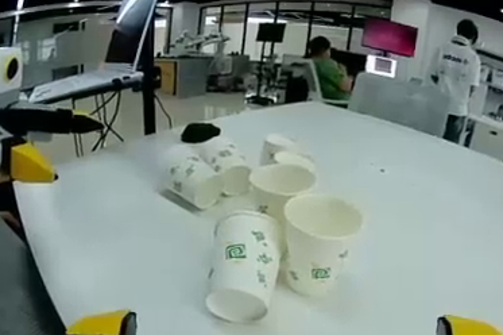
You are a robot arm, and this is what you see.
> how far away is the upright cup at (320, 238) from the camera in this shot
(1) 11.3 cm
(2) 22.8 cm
2
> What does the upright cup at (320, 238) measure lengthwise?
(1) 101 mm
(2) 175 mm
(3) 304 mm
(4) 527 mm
1
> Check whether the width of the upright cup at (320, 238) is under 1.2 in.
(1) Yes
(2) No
2
